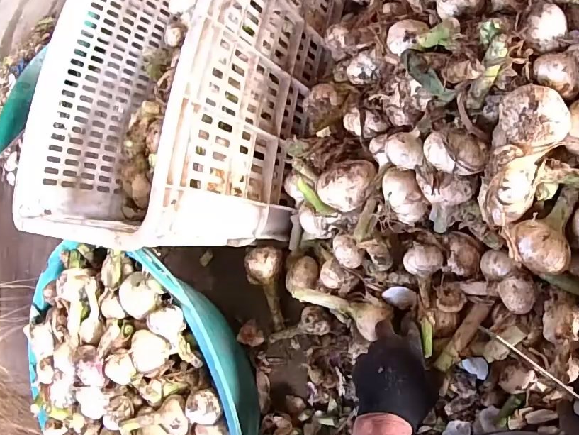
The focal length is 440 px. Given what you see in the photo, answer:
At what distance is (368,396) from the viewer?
40.6cm

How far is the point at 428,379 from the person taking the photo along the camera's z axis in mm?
415

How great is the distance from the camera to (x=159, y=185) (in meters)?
0.39

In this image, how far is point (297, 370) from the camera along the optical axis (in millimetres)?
607

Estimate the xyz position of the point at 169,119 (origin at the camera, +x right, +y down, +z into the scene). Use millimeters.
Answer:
(-115, -90, 386)

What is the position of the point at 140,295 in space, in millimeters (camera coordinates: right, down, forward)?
(-198, 90, 538)

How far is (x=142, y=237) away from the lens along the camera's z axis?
392 mm

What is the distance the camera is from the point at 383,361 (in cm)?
41.3

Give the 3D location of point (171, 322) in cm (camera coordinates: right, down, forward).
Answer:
(-14.9, 11.8, 50.9)

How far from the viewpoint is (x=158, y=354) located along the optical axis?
51.8cm

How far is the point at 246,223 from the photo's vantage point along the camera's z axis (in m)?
0.53

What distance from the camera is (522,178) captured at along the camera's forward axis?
0.29m
